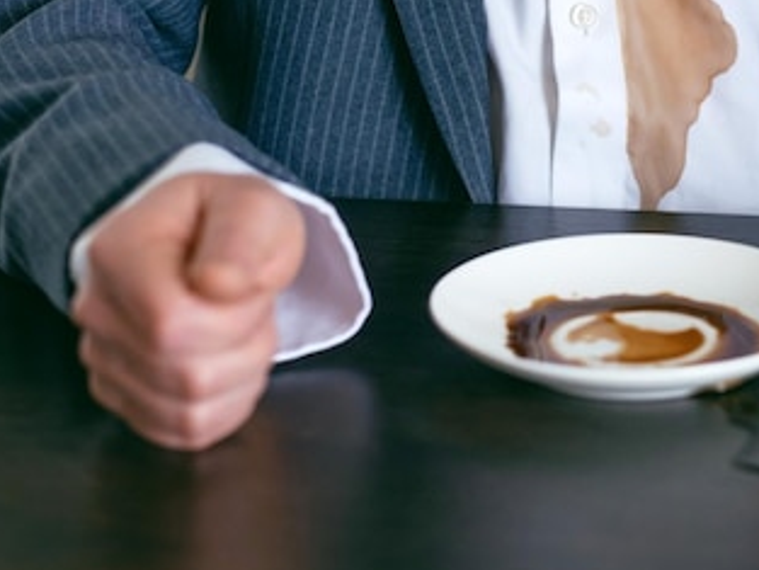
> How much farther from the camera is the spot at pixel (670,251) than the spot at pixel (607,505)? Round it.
~20 centimeters
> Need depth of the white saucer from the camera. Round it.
~99 centimeters
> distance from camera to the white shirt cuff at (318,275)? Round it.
~94 centimeters
